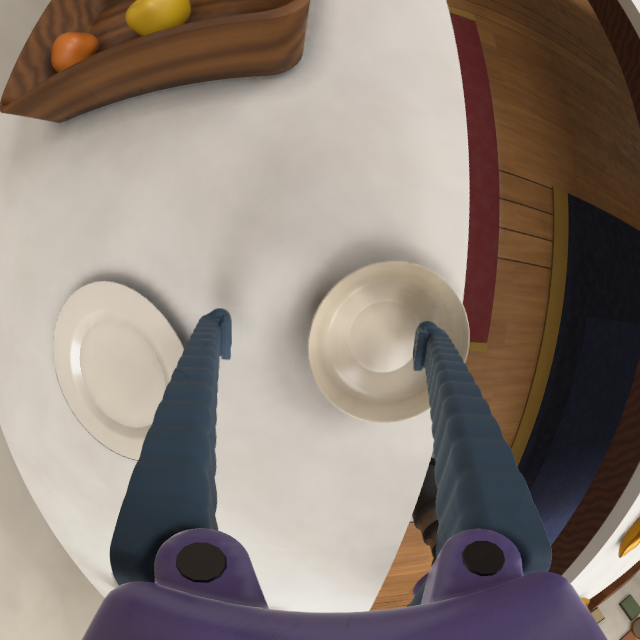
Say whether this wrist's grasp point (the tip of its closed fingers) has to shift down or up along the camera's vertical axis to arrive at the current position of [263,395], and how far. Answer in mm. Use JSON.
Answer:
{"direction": "down", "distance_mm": 79}

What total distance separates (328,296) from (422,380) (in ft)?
0.528

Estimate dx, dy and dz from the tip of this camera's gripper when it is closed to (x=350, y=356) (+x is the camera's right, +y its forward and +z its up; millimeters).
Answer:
(32, 39, -26)

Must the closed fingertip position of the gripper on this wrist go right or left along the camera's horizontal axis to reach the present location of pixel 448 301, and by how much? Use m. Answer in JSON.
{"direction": "right", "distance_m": 0.139}

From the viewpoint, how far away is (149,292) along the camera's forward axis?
0.334m

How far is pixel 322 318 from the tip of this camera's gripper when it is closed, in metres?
0.020

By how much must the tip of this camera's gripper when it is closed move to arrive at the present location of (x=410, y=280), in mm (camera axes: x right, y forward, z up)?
(97, 10, 62)

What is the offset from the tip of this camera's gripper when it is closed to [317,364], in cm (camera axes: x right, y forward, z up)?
(-0.6, 0.8, -3.0)

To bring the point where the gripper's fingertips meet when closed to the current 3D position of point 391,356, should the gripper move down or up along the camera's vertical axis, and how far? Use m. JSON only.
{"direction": "down", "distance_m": 0.027}

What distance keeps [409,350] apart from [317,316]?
129 millimetres

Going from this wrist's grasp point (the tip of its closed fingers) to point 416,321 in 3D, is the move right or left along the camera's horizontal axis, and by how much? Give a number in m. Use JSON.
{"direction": "right", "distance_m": 0.112}

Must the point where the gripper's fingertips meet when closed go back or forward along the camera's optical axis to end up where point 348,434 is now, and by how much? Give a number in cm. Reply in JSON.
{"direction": "forward", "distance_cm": 6.9}

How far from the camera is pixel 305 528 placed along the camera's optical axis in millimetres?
409

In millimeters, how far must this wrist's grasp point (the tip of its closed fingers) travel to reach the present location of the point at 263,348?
87

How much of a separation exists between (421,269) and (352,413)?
17.2 cm

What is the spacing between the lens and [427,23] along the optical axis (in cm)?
25.6

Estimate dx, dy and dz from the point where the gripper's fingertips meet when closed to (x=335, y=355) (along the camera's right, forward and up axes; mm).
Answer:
(14, 33, -24)

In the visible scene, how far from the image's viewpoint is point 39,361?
0.353 meters

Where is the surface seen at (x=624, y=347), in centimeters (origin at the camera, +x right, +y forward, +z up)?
(193.5, 111.7, -17.5)

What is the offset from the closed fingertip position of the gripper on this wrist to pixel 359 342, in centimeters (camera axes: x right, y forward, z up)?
(4.3, 3.7, -0.9)
